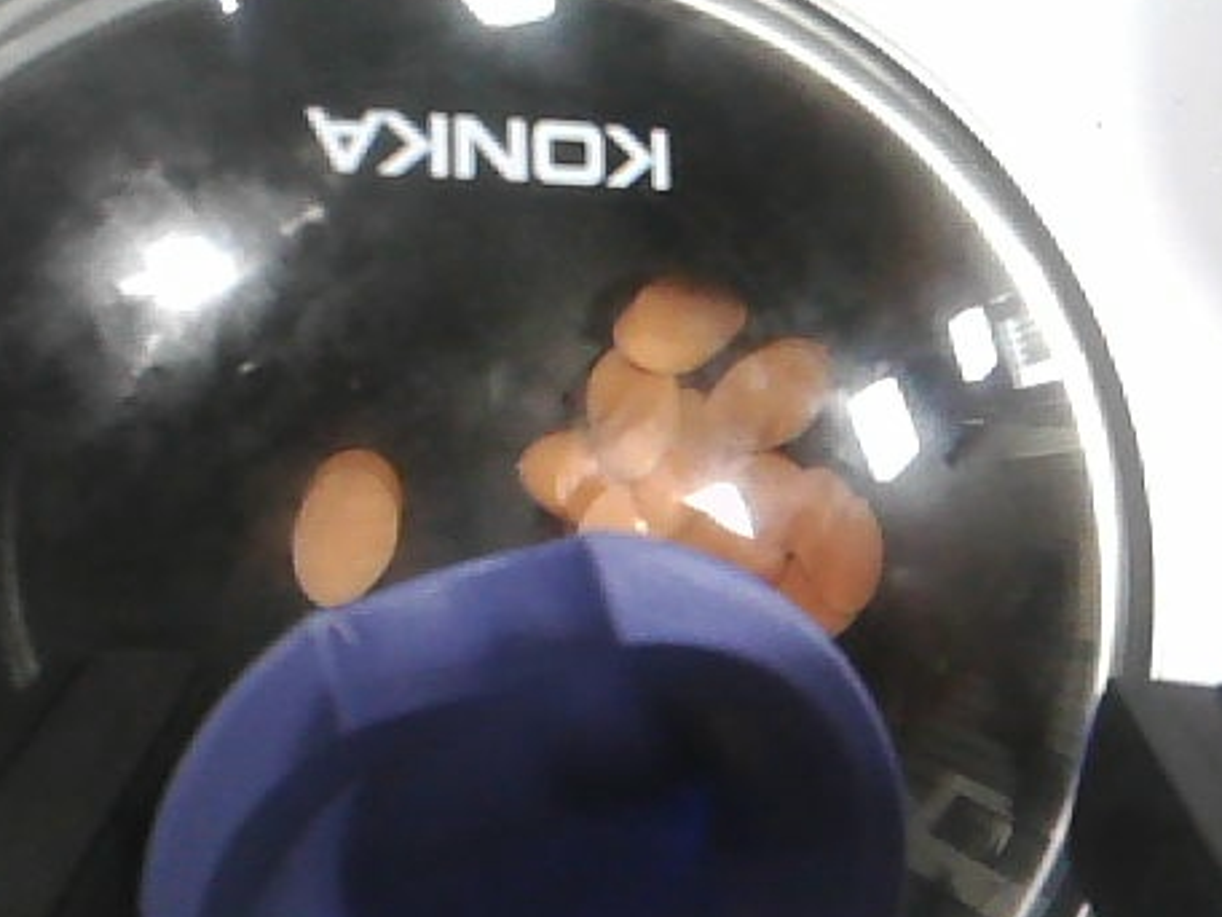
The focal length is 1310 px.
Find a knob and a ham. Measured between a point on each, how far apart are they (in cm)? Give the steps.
Knob: at (531, 843), depth ≈ 9.5 cm
Ham: at (706, 443), depth ≈ 23.3 cm
Offset in the image plane ≈ 3.5 cm
Depth offset = 23.3 - 9.5 = 13.8 cm
Total distance = sqrt(offset in the image plane^2 + depth offset^2) = sqrt(3.5^2 + 13.8^2) = 14.2 cm
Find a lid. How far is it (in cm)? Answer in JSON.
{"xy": [467, 277], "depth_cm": 22.8}
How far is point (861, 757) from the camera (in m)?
0.10
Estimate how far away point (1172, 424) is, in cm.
26.3
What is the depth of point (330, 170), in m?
0.21
